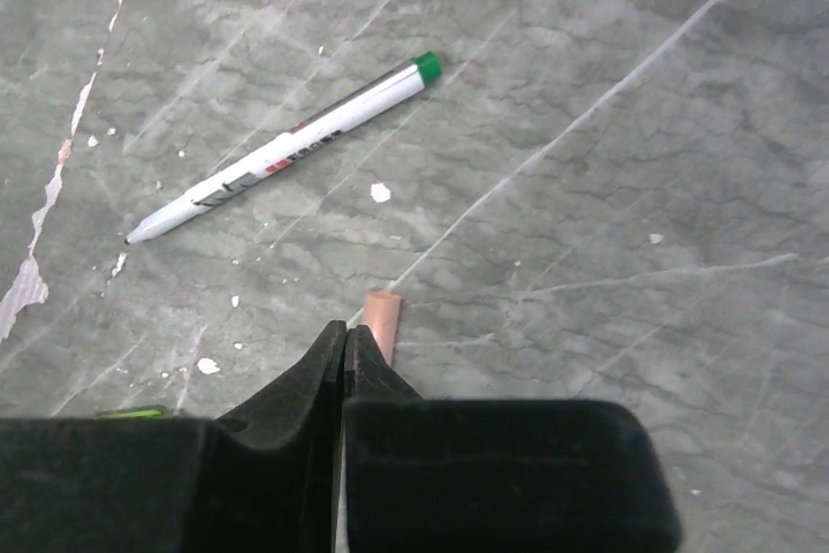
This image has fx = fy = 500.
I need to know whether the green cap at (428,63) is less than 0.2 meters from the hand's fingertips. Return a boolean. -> True
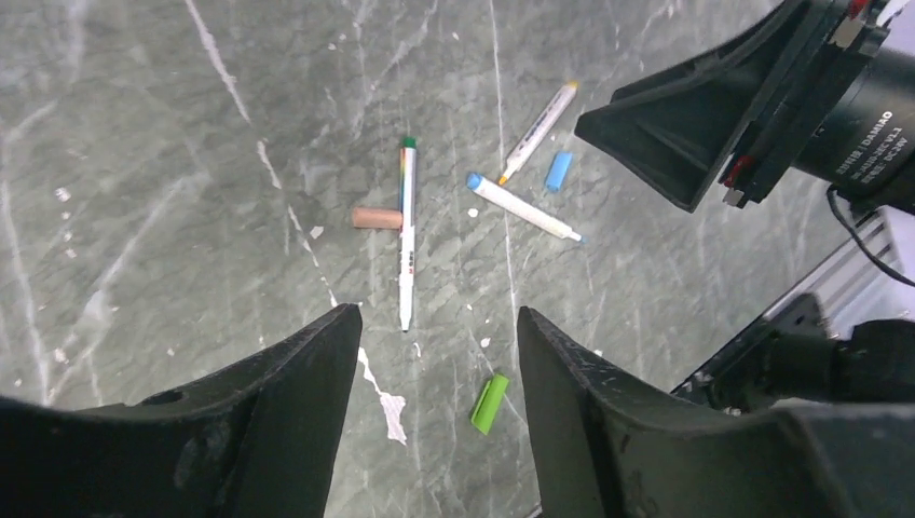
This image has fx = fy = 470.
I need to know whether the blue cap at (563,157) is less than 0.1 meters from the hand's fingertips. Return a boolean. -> False
